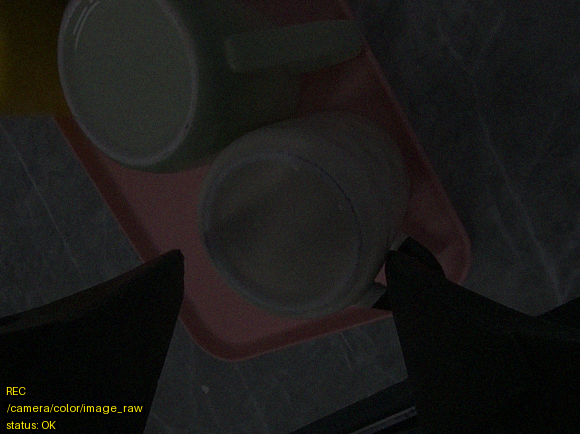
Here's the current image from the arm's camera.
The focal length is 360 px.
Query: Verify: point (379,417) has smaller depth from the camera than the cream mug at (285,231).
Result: no
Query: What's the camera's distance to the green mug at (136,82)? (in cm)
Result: around 14.1 cm
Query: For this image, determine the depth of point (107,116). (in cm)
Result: around 15.1 cm
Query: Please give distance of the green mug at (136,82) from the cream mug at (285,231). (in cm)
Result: around 8.4 cm
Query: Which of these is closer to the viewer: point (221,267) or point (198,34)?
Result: point (198,34)
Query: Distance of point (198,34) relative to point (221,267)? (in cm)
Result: around 9.2 cm
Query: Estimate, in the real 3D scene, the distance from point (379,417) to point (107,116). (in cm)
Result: around 27.0 cm
